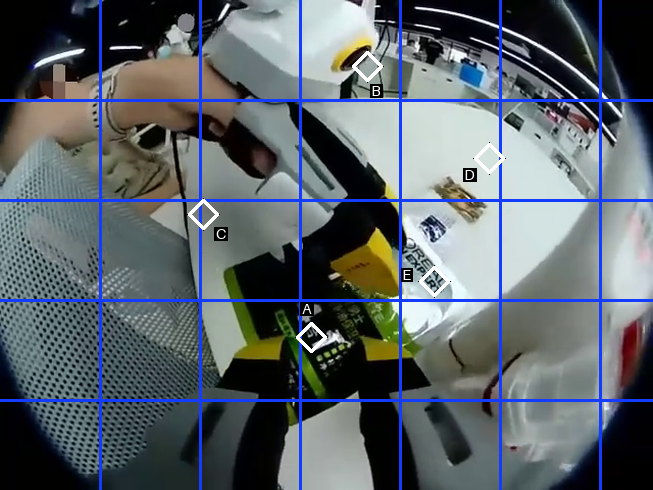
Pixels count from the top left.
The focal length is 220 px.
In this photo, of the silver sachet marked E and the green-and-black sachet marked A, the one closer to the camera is the green-and-black sachet.
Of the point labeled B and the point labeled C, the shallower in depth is the point labeled C.
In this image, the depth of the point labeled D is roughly two hundred eighty-eight millimetres.
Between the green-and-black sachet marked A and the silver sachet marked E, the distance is ninety-eight millimetres.
